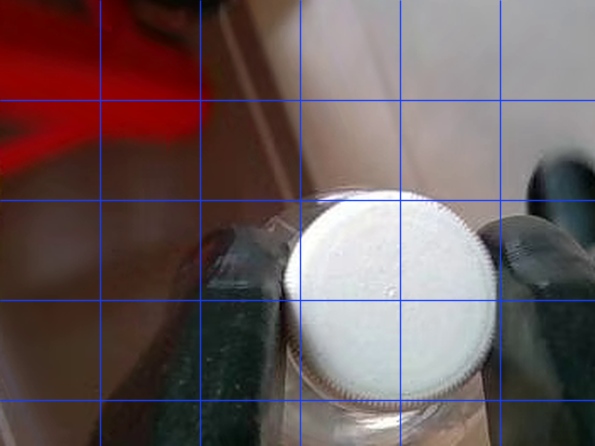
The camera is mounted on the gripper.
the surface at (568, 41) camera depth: 23.6 inches
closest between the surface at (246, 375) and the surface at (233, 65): the surface at (246, 375)
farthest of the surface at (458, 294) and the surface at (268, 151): the surface at (268, 151)
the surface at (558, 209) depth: 23.5 inches
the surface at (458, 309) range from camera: 3.2 inches
